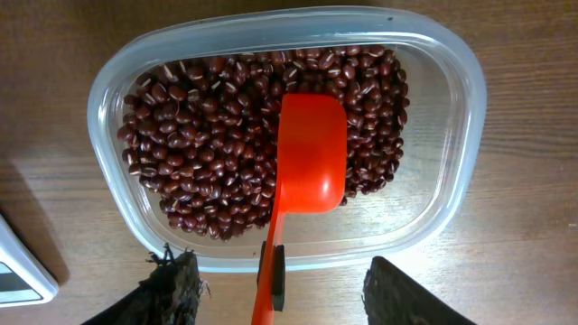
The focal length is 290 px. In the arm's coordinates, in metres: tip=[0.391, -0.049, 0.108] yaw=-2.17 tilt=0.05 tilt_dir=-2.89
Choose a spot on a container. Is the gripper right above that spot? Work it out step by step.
Container: pixel (386, 221)
Spot straight below the gripper: (285, 269)
Offset right in the picture ≈ 0.083 m
Offset up in the picture ≈ -0.074 m, after correcting for the viewing angle (in raw pixels, the point is above the landing spot)
Picture right, in the arm's axes = (cos(yaw), sin(yaw)) = (cos(-2.17), sin(-2.17)) = (-0.564, -0.826)
Picture up, in the arm's axes = (-sin(yaw), cos(yaw)) = (0.826, -0.564)
Move = offset right × picture right + offset up × picture up = 0.083 × (-0.564, -0.826) + (-0.074) × (0.826, -0.564) = (-0.108, -0.027) m
Target = tip + move = (0.391, -0.049) + (-0.108, -0.027) = (0.283, -0.076) m
Length of the move = √((-0.108)² + (-0.027)²) = 0.111 m
Lined up (within 0.02 m)? 0.111 ≥ 0.02, so no
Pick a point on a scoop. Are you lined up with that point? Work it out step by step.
Scoop: pixel (312, 143)
Spot straight below the gripper: (285, 269)
Offset right in the picture ≈ 0.012 m
Offset up in the picture ≈ 0.027 m
Picture right, in the arm's axes = (cos(yaw), sin(yaw)) = (cos(-2.17), sin(-2.17)) = (-0.564, -0.826)
Picture up, in the arm's axes = (-sin(yaw), cos(yaw)) = (0.826, -0.564)
Move = offset right × picture right + offset up × picture up = 0.012 × (-0.564, -0.826) + 0.027 × (0.826, -0.564) = (0.016, -0.025) m
Target = tip + move = (0.391, -0.049) + (0.016, -0.025) = (0.407, -0.074) m
Length of the move = √(0.016² + (-0.025)²) = 0.030 m
Lined up (within 0.02 m)? 0.030 ≥ 0.02, so no
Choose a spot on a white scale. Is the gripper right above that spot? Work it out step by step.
White scale: pixel (29, 287)
Spot straight below the gripper: (285, 269)
Offset right in the picture ≈ -0.210 m
Offset up in the picture ≈ -0.127 m
Picture right, in the arm's axes = (cos(yaw), sin(yaw)) = (cos(-2.17), sin(-2.17)) = (-0.564, -0.826)
Picture up, in the arm's axes = (-sin(yaw), cos(yaw)) = (0.826, -0.564)
Move = offset right × picture right + offset up × picture up = -0.210 × (-0.564, -0.826) + (-0.127) × (0.826, -0.564) = (0.014, 0.245) m
Target = tip + move = (0.391, -0.049) + (0.014, 0.245) = (0.405, 0.196) m
Length of the move = √(0.014² + 0.245²) = 0.245 m
Lined up (within 0.02 m)? 0.245 ≥ 0.02, so no
